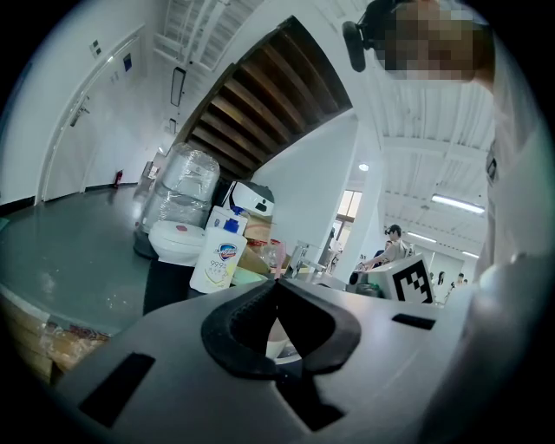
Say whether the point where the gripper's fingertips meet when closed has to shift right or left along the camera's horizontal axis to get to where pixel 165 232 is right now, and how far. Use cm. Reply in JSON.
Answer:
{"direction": "left", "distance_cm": 70.5}

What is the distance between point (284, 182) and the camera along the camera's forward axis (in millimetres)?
1737

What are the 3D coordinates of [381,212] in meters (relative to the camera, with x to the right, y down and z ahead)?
(3.526, -0.248, 3.752)

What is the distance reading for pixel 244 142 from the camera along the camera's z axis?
1765mm

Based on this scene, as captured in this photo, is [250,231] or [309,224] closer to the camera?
[250,231]

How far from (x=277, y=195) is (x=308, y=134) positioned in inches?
40.75

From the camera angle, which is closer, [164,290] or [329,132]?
[164,290]

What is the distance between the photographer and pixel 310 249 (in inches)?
49.04

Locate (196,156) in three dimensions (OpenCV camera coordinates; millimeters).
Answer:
(-713, -557, 983)

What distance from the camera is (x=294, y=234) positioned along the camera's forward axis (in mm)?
1403

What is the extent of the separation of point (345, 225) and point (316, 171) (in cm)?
352.2

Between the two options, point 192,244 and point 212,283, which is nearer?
point 212,283

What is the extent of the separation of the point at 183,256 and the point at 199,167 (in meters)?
0.769

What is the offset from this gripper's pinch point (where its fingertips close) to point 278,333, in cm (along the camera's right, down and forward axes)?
(-0.5, 17.4, 10.1)

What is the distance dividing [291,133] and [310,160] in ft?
1.952

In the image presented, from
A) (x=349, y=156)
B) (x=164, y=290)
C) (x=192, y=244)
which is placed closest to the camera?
(x=164, y=290)

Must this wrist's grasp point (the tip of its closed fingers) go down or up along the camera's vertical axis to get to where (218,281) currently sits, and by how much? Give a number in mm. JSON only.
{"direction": "down", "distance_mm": 79}

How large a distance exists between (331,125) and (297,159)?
691 mm

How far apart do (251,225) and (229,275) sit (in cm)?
90.2

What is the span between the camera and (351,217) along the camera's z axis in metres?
4.188

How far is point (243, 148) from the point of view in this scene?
1.823m

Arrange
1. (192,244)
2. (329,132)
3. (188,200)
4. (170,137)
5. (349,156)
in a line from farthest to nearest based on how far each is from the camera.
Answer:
1. (170,137)
2. (329,132)
3. (349,156)
4. (188,200)
5. (192,244)

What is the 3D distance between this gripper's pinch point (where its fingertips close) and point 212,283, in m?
0.212

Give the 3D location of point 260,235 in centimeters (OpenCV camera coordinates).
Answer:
(-15.8, 15.4, 122.9)

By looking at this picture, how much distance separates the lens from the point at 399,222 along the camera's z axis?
402.8cm

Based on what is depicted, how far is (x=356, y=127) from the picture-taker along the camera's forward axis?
1265 millimetres

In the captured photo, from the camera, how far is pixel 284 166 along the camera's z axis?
6.003ft
